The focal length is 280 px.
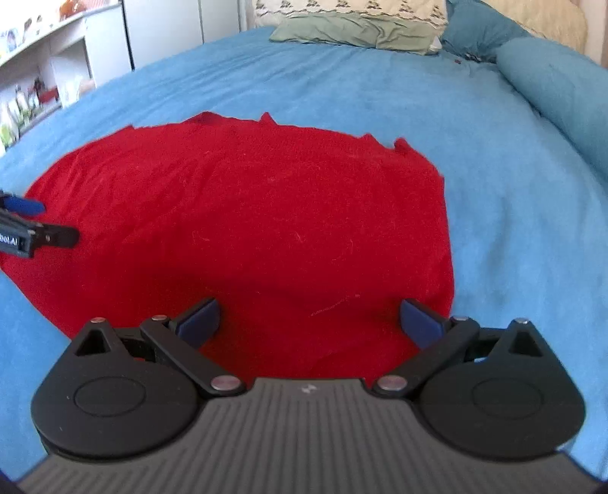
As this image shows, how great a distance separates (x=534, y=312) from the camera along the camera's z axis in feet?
0.405

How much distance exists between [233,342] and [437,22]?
56.28 inches

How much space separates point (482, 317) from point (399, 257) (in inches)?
2.32

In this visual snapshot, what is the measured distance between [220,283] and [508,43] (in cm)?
103.6

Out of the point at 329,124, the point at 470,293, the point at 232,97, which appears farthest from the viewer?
the point at 232,97

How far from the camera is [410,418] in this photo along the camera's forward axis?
4.6 centimetres

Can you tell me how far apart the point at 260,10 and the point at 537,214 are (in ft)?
5.300

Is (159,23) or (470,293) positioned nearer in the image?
(470,293)

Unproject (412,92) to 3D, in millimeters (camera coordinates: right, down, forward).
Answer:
(180, -255, 411)

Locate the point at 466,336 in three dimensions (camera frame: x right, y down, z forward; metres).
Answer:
(0.050, 0.030, 0.074)

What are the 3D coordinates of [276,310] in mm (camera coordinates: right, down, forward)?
(-14, 31, 124)

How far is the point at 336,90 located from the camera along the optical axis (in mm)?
399

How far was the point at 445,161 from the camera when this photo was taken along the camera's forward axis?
24.1 centimetres

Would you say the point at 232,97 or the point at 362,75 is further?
the point at 362,75

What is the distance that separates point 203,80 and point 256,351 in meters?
0.573

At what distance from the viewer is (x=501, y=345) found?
6.5cm

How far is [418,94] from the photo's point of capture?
40.7cm

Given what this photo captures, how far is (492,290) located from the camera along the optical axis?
0.138m

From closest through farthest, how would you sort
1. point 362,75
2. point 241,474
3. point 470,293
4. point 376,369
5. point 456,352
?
point 241,474 → point 456,352 → point 376,369 → point 470,293 → point 362,75

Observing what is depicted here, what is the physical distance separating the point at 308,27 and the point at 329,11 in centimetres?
39.5

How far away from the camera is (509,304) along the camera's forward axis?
0.426ft

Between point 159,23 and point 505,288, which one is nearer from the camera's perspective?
point 505,288

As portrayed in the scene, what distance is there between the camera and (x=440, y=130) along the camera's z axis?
297mm
